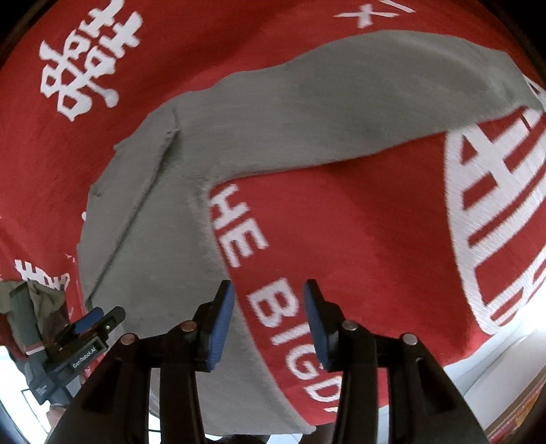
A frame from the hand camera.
Tell me whether the spot at pixel (x=345, y=333) is closer to the camera than the spot at pixel (x=227, y=294). Write 1 for yes and 0 for no.

1

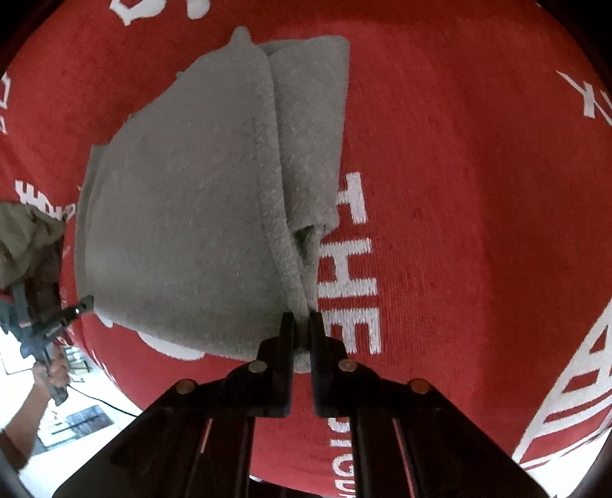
Tell me whether the spot at pixel (x=205, y=258) is closer to the camera than the spot at pixel (x=148, y=99). Write 1 for yes and 0 for no.

1

